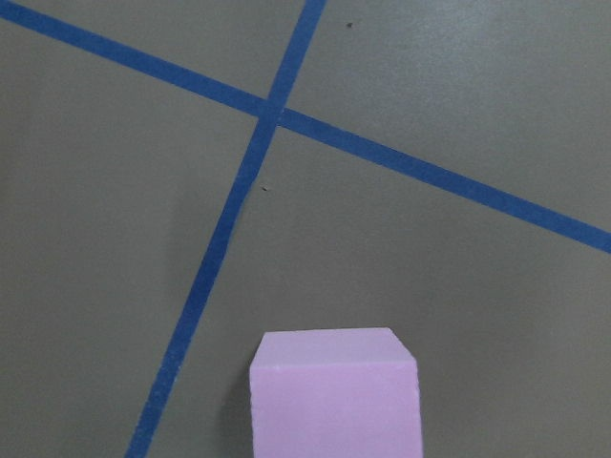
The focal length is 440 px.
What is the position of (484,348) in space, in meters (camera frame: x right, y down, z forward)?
(0.091, 0.062, 0.223)

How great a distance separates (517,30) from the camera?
22.7cm

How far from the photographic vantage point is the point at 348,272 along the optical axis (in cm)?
22.4

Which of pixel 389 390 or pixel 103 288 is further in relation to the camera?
pixel 103 288

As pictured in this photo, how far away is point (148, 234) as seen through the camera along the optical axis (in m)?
0.224

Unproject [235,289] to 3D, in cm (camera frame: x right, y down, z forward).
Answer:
(-3.6, 3.2, 22.4)

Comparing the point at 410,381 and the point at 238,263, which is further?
the point at 238,263

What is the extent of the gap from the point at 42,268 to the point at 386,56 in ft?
0.677

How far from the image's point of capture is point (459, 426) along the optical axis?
22.3cm

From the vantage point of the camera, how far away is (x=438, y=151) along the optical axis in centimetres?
22.6

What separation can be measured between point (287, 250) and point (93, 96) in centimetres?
12.7

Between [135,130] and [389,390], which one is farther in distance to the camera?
[135,130]

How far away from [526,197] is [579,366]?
0.298 feet

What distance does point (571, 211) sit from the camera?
8.87 inches

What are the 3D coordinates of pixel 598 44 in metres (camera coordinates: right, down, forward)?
(0.152, -0.095, 0.227)

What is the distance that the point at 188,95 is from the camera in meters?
0.226

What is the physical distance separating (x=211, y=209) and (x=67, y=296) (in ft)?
0.280

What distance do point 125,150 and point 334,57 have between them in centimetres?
11.7

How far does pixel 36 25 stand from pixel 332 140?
16.5 centimetres

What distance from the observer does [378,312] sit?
8.80 inches

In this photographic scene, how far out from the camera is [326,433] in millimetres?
162
